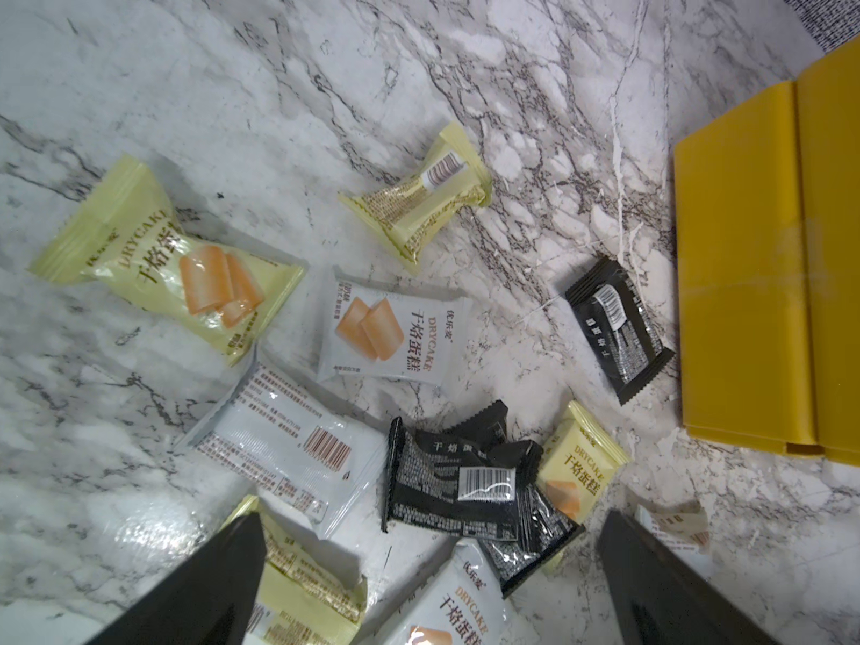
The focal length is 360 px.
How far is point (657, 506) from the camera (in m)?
0.251
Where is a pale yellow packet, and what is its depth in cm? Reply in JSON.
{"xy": [220, 287], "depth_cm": 15.0}
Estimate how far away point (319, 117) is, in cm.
19.3
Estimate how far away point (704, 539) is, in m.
0.236
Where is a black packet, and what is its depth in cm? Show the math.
Pixel: (617, 328)
Edge pixels: (585, 274), (649, 381)
Size in the image = √((649 - 585)² + (381 - 274)²) = 125 px
Real size ≈ 7.9 cm
Depth = focal length × real size / size in the image = 360 × 7.9 / 125 = 22.8 cm
